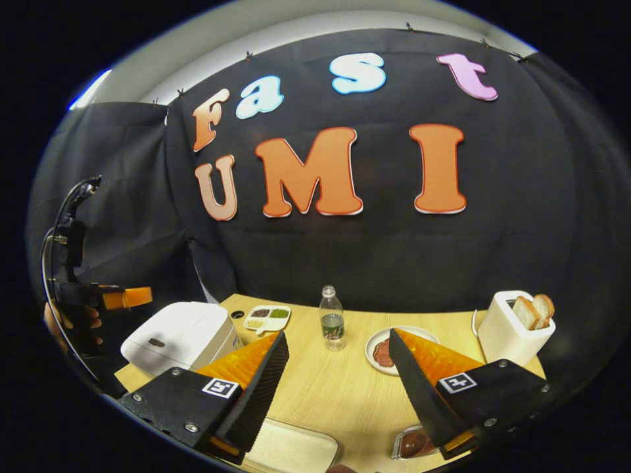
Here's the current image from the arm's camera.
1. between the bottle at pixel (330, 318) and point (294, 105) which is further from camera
Point (294, 105) is further.
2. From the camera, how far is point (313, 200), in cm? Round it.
68 centimeters, roughly.
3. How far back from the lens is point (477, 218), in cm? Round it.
49 centimeters, roughly.
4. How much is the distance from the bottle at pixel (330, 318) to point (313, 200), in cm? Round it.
Around 42 centimeters, point to point.
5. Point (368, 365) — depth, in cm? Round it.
I'd estimate 42 centimeters.
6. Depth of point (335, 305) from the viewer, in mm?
About 472 millimeters from the camera.
